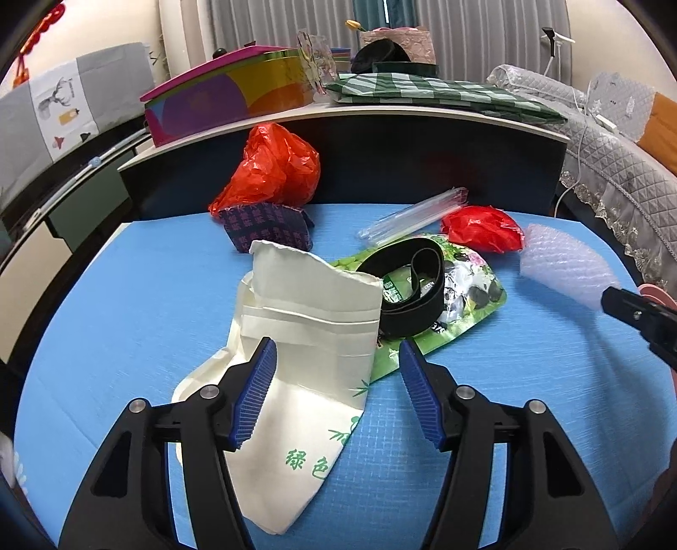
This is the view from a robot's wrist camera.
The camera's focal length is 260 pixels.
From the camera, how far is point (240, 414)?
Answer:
6.9 cm.
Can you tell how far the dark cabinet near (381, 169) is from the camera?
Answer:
23.3 cm.
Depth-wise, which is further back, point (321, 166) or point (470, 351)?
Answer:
Point (321, 166).
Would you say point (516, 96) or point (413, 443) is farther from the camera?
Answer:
Point (516, 96).
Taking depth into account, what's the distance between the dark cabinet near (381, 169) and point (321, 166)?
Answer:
5.8 cm.
